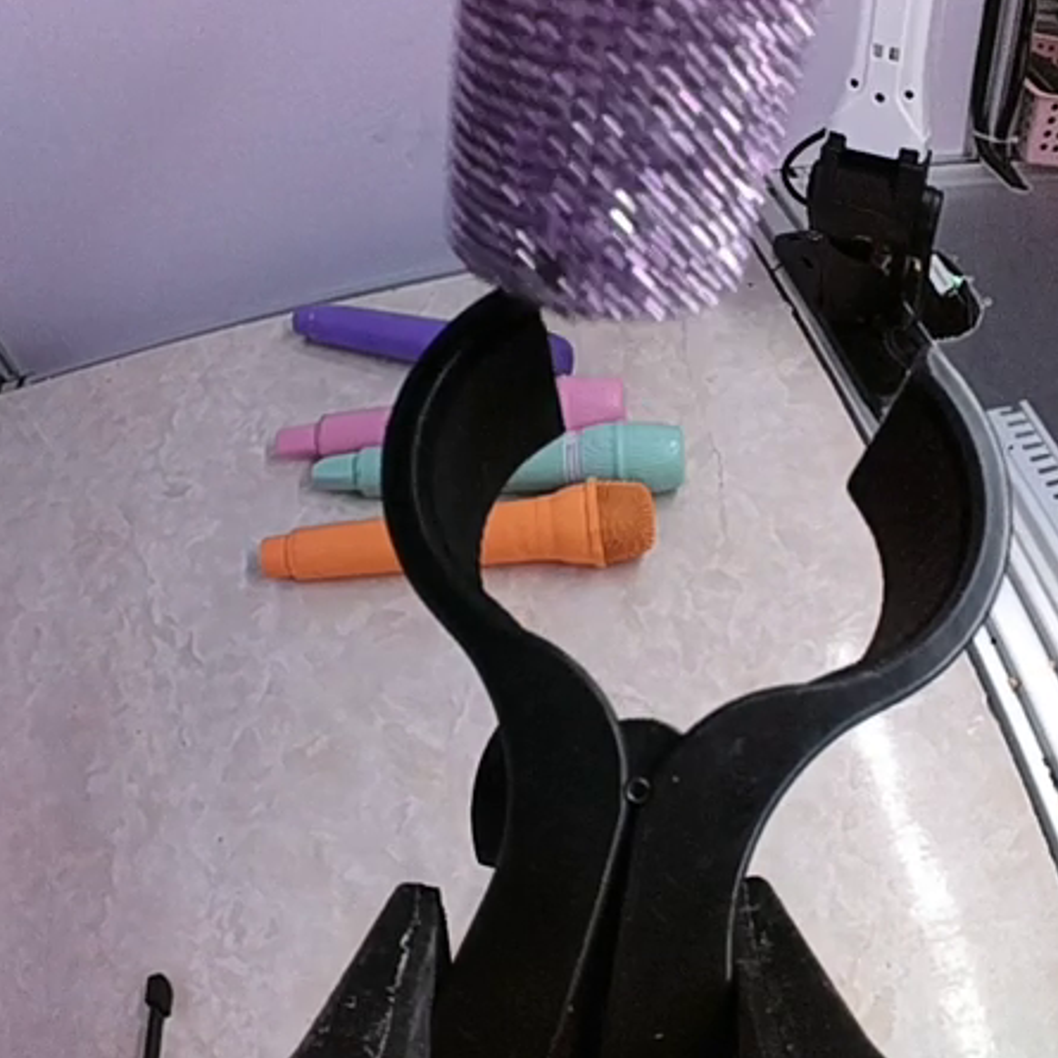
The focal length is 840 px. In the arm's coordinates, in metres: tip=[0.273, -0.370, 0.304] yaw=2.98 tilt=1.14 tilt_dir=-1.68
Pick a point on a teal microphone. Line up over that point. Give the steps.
Teal microphone: pixel (621, 452)
Spot straight below the gripper: (578, 919)
Error right in the image ≈ 0.001 m
Error up in the image ≈ 0.306 m
Image right, in the arm's axes = (cos(yaw), sin(yaw)) = (cos(2.98), sin(2.98)) = (-0.987, 0.161)
Image up, in the arm's axes = (-sin(yaw), cos(yaw)) = (-0.161, -0.987)
Move = error right × image right + error up × image up = 0.001 × (-0.987, 0.161) + 0.306 × (-0.161, -0.987) = (-0.050, -0.302) m
Target = tip + move = (0.273, -0.370) + (-0.050, -0.302) = (0.223, -0.672) m
Length of the move = √((-0.050)² + (-0.302)²) = 0.306 m
Lined up already (within 0.02 m)? 0.306 ≥ 0.02, so no
